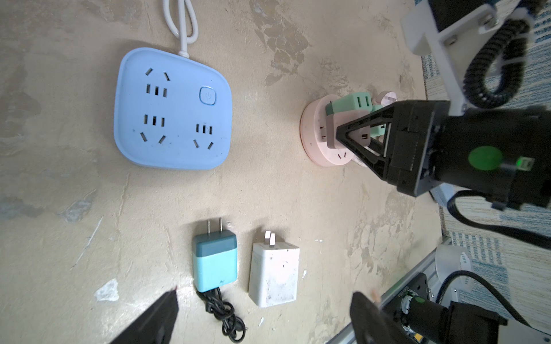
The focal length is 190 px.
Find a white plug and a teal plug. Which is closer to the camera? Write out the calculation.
White plug: at (274, 264), depth: about 21.5 cm
Teal plug: at (215, 246), depth: about 18.7 cm
Compare the depths: 18.7 < 21.5
Answer: teal plug
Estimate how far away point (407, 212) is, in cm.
44.2
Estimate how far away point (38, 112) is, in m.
0.143
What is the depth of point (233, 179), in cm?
22.1
